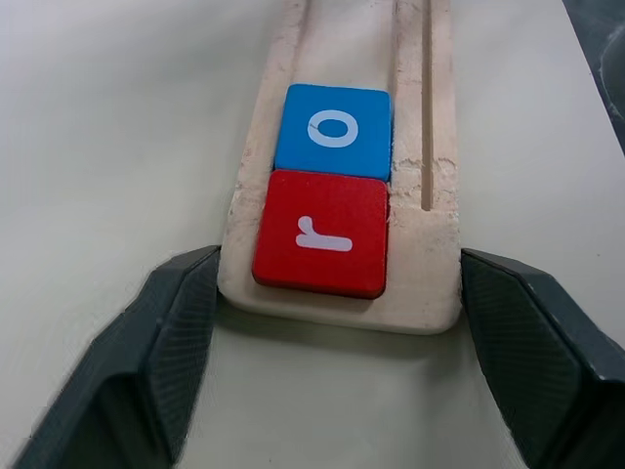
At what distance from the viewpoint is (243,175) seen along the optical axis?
0.345 ft

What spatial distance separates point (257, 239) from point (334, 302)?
2.3 centimetres

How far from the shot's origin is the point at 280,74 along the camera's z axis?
0.401 ft

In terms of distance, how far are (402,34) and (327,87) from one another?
0.132 ft

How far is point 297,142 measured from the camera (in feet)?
0.343

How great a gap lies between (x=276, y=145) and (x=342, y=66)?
42 millimetres

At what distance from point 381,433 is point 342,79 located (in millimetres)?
104

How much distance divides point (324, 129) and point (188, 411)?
7.7 cm

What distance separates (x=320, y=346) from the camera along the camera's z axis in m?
0.094

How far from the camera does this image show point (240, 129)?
125mm

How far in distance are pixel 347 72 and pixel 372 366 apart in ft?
0.303

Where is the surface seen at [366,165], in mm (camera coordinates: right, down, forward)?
(15, -19, 100)

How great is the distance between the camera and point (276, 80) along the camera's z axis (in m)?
0.121

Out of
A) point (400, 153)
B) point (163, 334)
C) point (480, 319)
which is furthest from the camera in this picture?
point (400, 153)

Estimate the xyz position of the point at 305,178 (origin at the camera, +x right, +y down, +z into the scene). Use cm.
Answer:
(-0.2, -1.5, 9.8)

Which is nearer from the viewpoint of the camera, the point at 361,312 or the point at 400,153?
the point at 361,312

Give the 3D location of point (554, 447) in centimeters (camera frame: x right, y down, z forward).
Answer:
(4.1, 3.6, 6.4)

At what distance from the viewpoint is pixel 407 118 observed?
113 millimetres

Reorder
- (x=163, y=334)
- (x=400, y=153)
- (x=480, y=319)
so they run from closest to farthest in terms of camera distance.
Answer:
(x=163, y=334) < (x=480, y=319) < (x=400, y=153)

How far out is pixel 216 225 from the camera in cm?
10.8

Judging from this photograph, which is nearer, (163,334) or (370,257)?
(163,334)

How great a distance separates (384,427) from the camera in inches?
3.38
